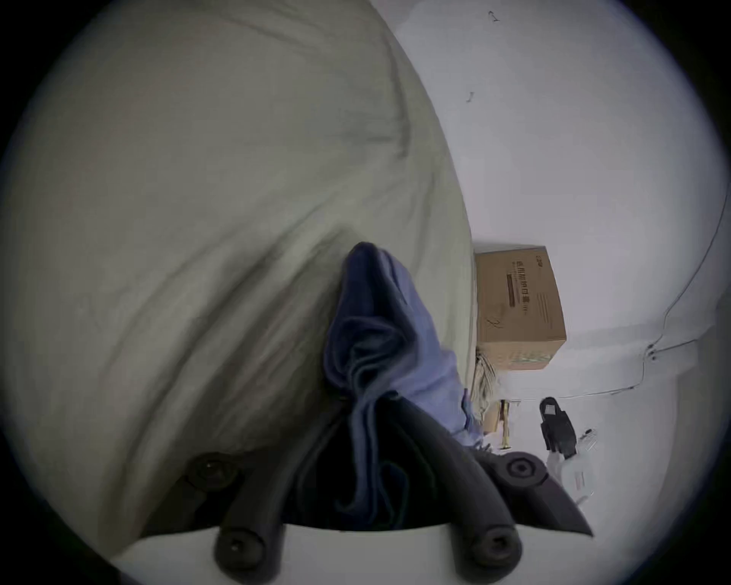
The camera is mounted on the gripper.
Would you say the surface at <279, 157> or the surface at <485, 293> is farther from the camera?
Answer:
The surface at <485, 293>
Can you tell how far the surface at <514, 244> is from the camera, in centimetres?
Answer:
109.9 cm
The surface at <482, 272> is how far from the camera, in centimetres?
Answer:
117.1 cm
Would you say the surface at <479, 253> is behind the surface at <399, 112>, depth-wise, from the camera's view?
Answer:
Yep
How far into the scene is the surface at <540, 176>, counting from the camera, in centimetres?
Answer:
69.6 cm
